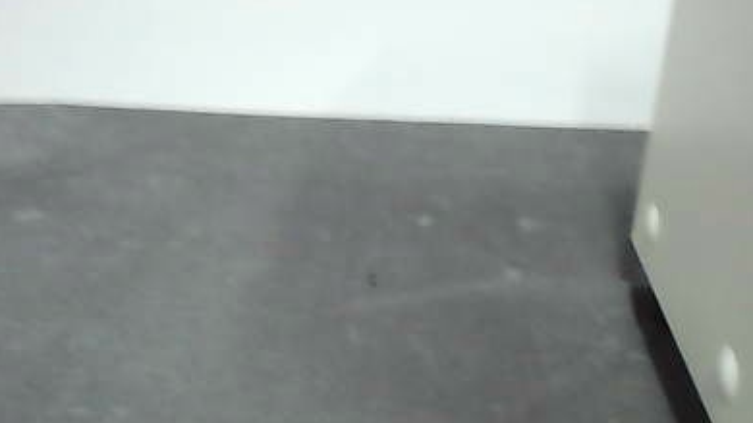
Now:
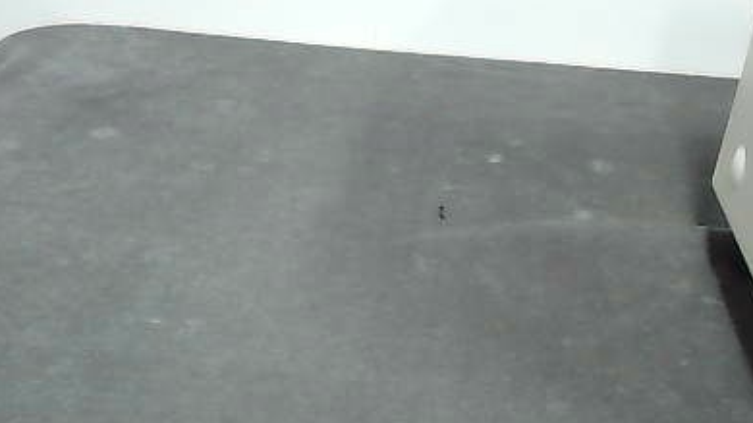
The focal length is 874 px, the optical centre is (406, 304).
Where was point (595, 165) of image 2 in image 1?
[522, 223]
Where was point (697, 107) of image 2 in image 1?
[617, 160]
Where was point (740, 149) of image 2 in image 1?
[653, 206]
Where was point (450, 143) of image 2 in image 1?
[380, 209]
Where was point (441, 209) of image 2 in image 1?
[372, 277]
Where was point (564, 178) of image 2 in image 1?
[493, 239]
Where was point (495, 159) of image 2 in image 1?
[424, 222]
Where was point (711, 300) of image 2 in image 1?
[637, 356]
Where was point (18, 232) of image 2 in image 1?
out of view
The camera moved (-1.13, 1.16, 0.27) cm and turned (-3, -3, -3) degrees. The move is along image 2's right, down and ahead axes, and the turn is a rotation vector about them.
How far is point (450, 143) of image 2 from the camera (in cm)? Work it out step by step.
Same point in image 1: (380, 209)
Lens distortion: small
Corrected for the turn = (380, 209) rotated by (3, 3, 3) degrees = (432, 162)
Parallax in y = 162 − 143 = 19 px
Pixels from centre = 162 − 304 = -142 px
Depth = (focal length × move down − pixels from centre × move ahead) ÷ parallax = (874 × 1.16 − (-142) × 0.27) ÷ 19 = (1013.84 − (-38.34)) ÷ 19 = 1052.18 ÷ 19 = 55.4 cm
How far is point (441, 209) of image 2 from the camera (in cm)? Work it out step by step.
Same point in image 1: (372, 277)
Lens distortion: small
Corrected for the turn = (372, 277) rotated by (3, 3, 3) degrees = (420, 231)
Parallax in y = 231 − 209 = 22 px
Pixels from centre = 231 − 304 = -73 px
Depth = (focal length × move down − pixels from centre × move ahead) ÷ parallax = (874 × 1.16 − (-73) × 0.27) ÷ 22 = (1013.84 − (-19.71)) ÷ 22 = 1033.55 ÷ 22 = 47.0 cm
